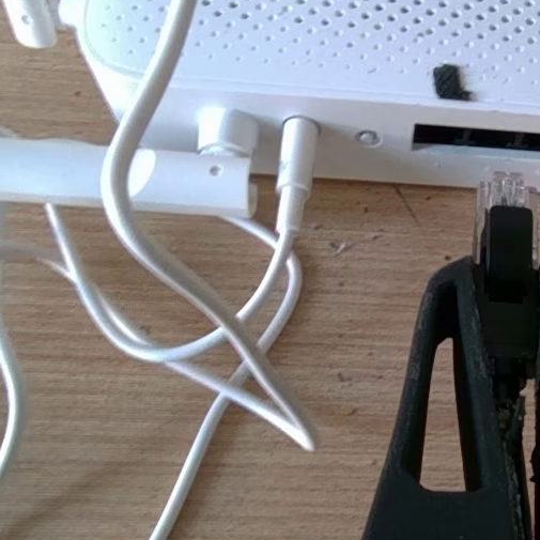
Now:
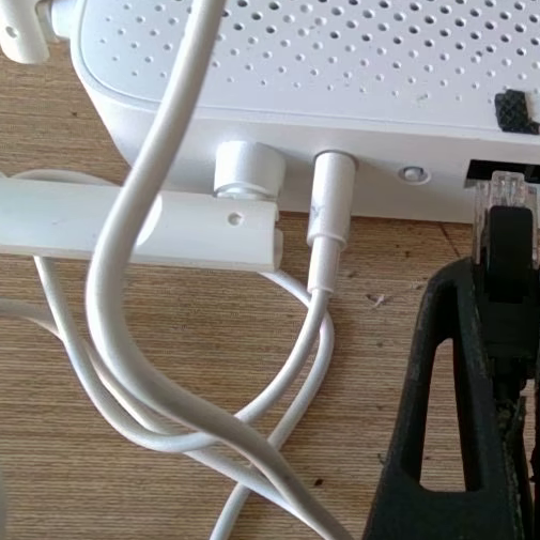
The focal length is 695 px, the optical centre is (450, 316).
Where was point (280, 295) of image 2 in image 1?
[256, 244]
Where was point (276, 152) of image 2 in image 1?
[251, 117]
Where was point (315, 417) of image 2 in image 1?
[285, 343]
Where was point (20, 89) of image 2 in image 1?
[31, 72]
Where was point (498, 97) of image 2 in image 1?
[436, 70]
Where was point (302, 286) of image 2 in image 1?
[273, 232]
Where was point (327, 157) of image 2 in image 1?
[294, 122]
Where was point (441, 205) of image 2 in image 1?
[395, 169]
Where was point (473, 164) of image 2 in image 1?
[417, 127]
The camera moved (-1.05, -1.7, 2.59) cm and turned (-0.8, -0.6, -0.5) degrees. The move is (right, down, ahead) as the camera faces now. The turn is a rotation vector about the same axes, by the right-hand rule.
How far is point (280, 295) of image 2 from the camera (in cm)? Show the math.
Same point in image 1: (256, 244)
Lens distortion: small
With the camera's turn undone = (256, 244) rotated by (0.8, 0.6, 0.5) degrees = (264, 233)
Shift in y = 233 - 295 = -62 px
Pixels from centre = 233 - 316 = -83 px
Depth = (focal length × move down - pixels from centre × move ahead) / shift = (695 × (-1.7) - (-83) × 2.59) / (-62) = (-1181.5 - (-214.97)) / (-62) = -966.53 / (-62) = 15.6 cm
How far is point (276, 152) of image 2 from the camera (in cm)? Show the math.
Same point in image 1: (251, 117)
Lens distortion: small
With the camera's turn undone = (251, 117) rotated by (0.8, 0.6, 0.5) degrees = (260, 105)
Shift in y = 105 - 152 = -47 px
Pixels from centre = 105 - 316 = -211 px
Depth = (focal length × move down - pixels from centre × move ahead) / shift = (695 × (-1.7) - (-211) × 2.59) / (-47) = (-1181.5 - (-546.49)) / (-47) = -635.01 / (-47) = 13.5 cm
